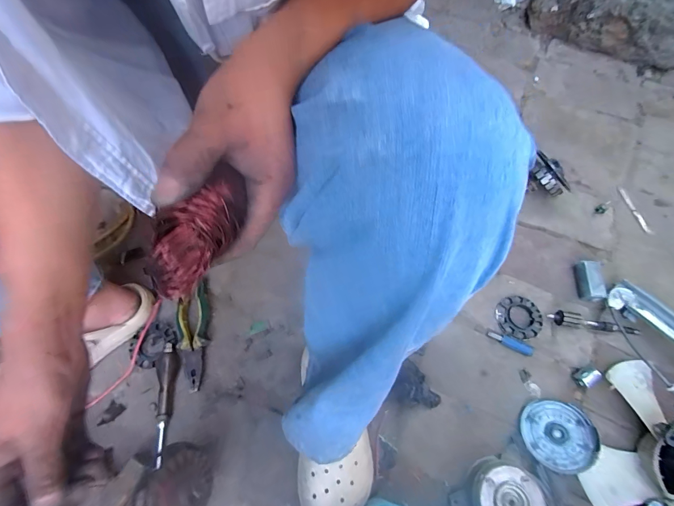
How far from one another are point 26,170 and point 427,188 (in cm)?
31.5

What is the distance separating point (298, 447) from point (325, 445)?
0.047 meters

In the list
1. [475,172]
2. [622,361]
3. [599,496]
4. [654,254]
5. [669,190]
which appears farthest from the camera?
[669,190]

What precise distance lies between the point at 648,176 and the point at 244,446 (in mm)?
937

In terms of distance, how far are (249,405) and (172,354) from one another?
0.517 ft

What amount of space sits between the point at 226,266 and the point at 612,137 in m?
0.892

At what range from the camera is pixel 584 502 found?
47.7 centimetres

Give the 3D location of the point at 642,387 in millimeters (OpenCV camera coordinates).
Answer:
(477, 210, 533)

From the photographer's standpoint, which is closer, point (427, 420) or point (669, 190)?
point (427, 420)

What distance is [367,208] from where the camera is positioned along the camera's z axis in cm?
16.5

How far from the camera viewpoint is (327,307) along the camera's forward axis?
266mm

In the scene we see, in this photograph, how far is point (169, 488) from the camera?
1.369 ft

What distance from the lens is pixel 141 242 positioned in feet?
2.193

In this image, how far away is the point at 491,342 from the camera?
577 millimetres

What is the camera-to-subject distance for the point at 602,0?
766 millimetres

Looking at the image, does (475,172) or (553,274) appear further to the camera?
(553,274)

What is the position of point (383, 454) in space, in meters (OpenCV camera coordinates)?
(0.070, 0.302, 0.513)

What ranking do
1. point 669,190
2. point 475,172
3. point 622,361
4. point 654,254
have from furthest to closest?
point 669,190, point 654,254, point 622,361, point 475,172

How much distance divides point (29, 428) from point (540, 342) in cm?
65.6

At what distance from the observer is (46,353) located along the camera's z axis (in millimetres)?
254

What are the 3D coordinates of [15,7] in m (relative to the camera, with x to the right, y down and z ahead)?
(-0.139, -0.106, 0.147)

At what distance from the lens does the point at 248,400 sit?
55.0 cm

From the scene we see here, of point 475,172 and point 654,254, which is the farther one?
point 654,254
